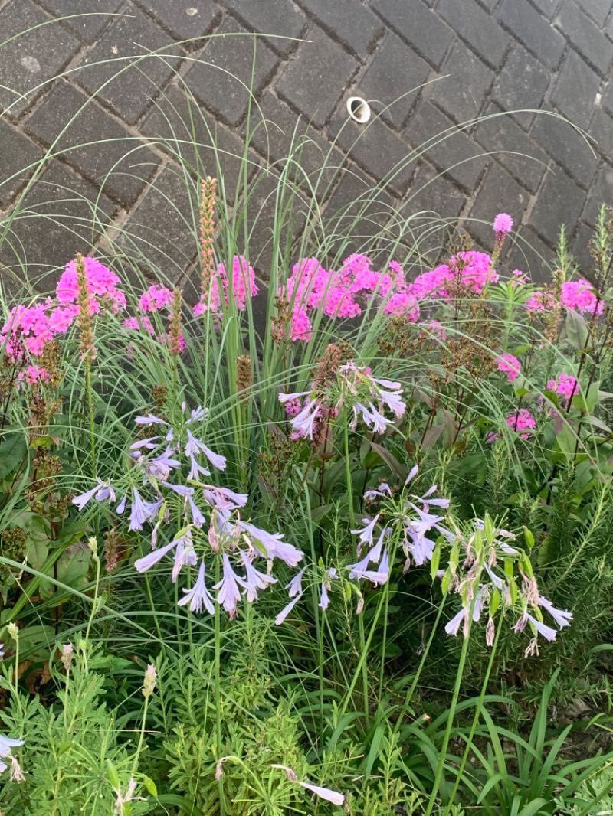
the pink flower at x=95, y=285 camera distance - 133 cm.
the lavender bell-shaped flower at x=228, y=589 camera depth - 76 cm.
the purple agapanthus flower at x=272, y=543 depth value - 77 cm.
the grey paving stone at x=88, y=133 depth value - 179 cm.
